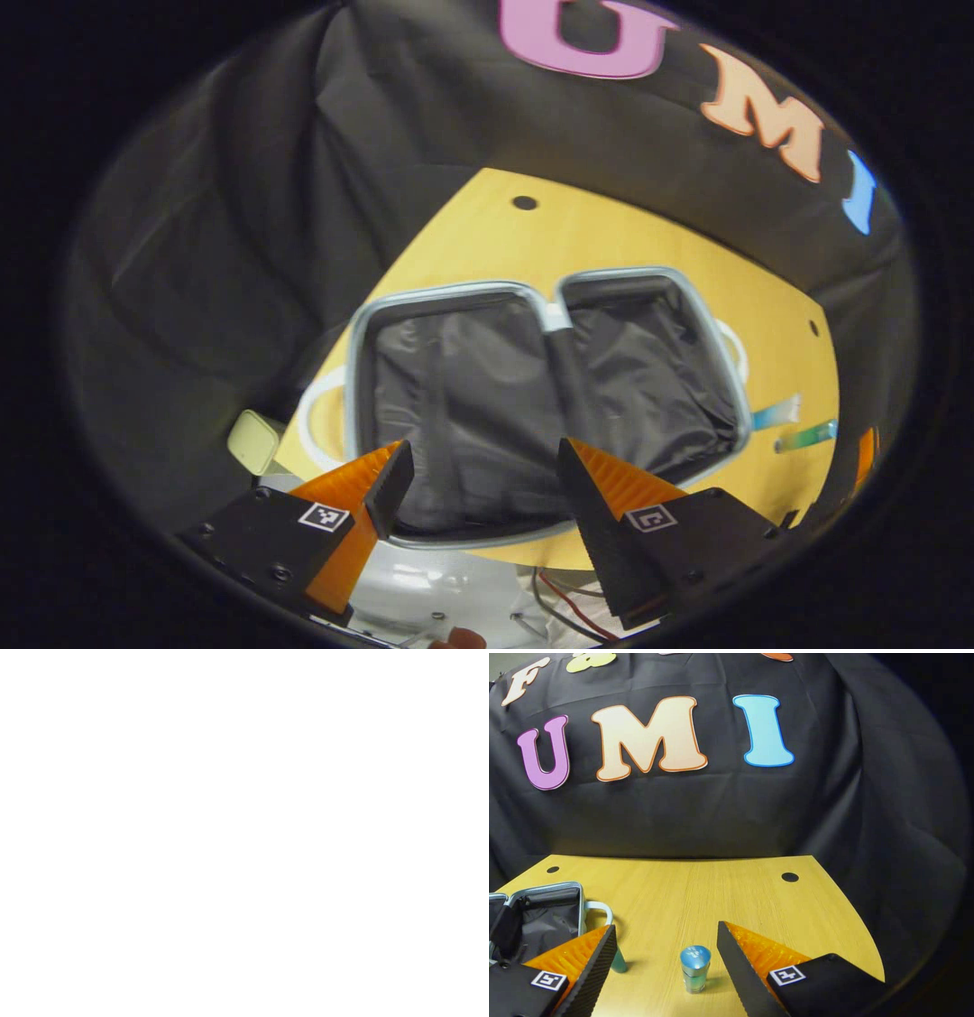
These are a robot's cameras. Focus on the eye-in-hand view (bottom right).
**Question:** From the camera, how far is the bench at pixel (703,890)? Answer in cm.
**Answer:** 54.5 cm.

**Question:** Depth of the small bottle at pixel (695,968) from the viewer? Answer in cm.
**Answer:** 19.0 cm.

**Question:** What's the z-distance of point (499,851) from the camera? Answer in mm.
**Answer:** 521 mm.

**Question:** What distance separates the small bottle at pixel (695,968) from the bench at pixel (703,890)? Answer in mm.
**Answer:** 358 mm.

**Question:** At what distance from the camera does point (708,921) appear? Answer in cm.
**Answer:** 43.1 cm.

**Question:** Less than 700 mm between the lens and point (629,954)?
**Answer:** Yes.

